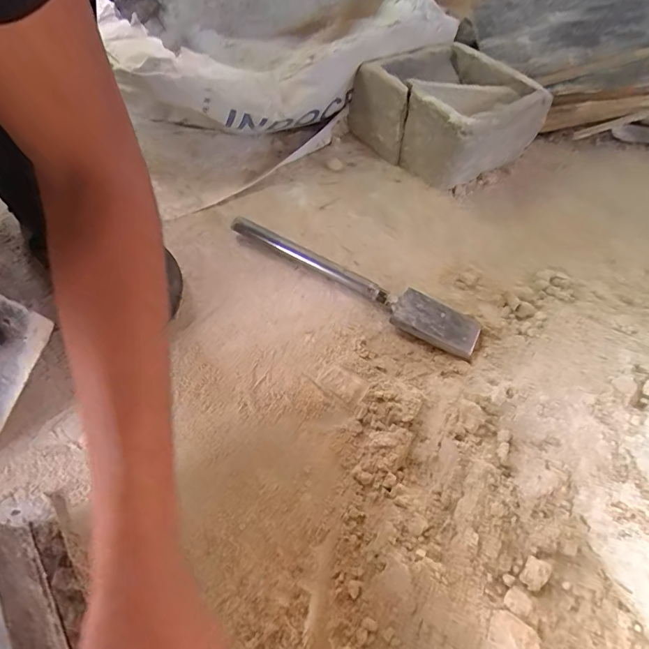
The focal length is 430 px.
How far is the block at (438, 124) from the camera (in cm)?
63.0
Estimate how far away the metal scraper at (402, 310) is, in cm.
48.0
